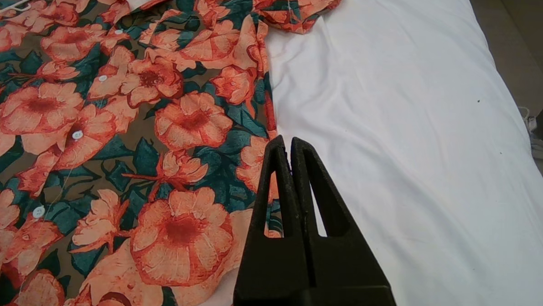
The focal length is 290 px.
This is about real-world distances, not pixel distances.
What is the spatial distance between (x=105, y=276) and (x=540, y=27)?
1.800 m

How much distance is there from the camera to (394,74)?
1.318 feet

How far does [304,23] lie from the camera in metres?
0.457

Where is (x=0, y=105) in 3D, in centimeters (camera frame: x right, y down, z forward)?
(-36.8, -6.5, 39.2)

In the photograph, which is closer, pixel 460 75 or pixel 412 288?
pixel 412 288

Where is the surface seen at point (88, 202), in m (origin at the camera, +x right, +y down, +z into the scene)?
(-0.198, 0.054, 0.313)

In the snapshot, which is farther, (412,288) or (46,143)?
(46,143)

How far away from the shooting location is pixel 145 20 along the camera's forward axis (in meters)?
0.489

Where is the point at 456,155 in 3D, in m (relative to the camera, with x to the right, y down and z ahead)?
(0.211, 0.002, 0.336)

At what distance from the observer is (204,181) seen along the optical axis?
324 mm

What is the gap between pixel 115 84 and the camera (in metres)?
0.414

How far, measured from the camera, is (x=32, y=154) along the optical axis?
348 millimetres

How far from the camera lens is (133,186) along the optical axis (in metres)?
0.327

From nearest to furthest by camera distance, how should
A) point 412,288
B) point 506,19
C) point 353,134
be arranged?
point 412,288 < point 353,134 < point 506,19

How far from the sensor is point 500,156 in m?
0.341

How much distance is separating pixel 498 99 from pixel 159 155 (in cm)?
43.7

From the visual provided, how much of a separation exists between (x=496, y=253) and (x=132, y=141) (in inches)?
16.08

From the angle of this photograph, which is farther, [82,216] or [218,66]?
[218,66]

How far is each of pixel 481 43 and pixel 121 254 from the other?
554 millimetres

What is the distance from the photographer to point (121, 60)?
0.431m

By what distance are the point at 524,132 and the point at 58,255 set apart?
542 mm

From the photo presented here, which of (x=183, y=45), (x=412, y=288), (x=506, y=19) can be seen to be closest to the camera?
(x=412, y=288)

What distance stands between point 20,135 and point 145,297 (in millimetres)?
270
